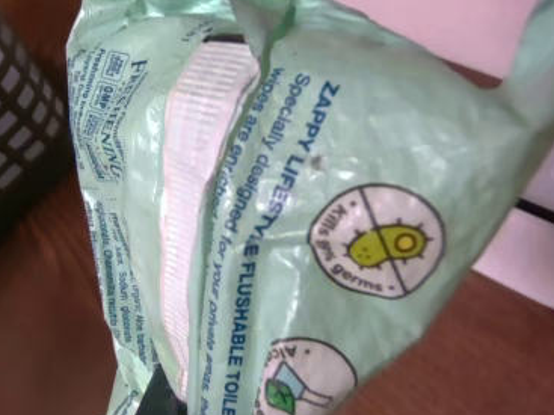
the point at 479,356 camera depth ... 0.33 meters
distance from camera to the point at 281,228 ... 0.06 meters
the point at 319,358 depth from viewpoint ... 0.06 meters
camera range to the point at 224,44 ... 0.07 meters
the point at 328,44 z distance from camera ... 0.07 meters
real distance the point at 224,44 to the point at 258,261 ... 0.03 meters
